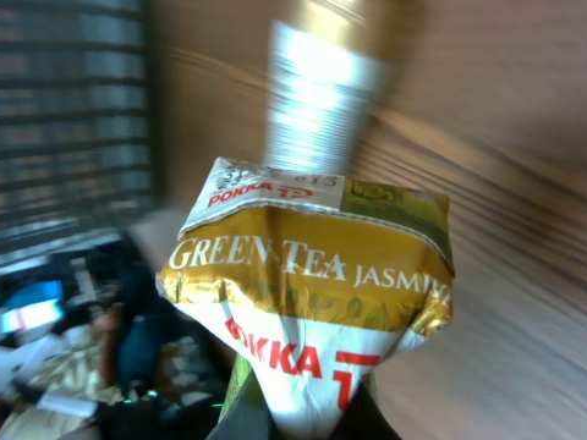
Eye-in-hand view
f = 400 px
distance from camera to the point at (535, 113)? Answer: ~15.2 cm
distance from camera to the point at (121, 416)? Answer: ~42.2 cm
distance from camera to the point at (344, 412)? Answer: ~6.3 cm
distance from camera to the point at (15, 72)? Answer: ~40.2 cm
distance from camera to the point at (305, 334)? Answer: ~6.7 cm
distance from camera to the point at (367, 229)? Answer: ~7.5 cm
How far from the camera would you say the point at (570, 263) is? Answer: ~15.2 cm
